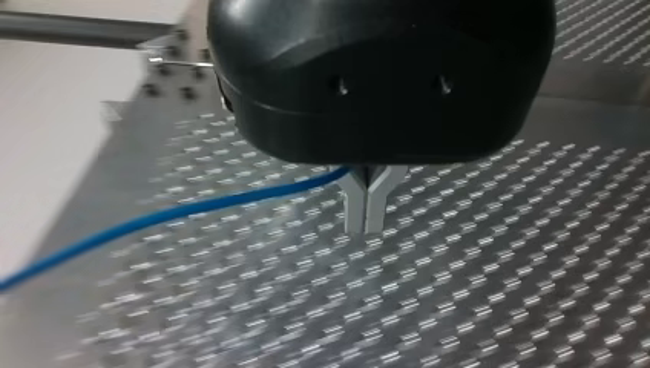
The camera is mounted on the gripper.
Q1. Quick check: how far is the surface at (594, 335) from the surface at (117, 243)? Report lengths in mm.
A1. ~269 mm

Q2. What's nearer the camera in this picture, the surface at (117, 243) or the surface at (276, 351)?
A2. the surface at (276, 351)

Q3. Tell me the distance from the viewpoint to the surface at (426, 204). Report lengths in mm.
A3. ~308 mm

Q4. Tell me how far into the scene the surface at (178, 189) sits, measured from the camera. Report lengths in mm.
A4. ~302 mm

Q5. Estimate how far from the lens the surface at (620, 338) is. Report lengths in mm.
A5. ~250 mm

Q6. Work out how far the surface at (594, 335) is from the camera's viewpoint. Report lengths in mm.
A6. ~250 mm

Q7. Can you estimate how far the surface at (371, 244) is from the surface at (178, 189)? Report lengths in mm.
A7. ~130 mm

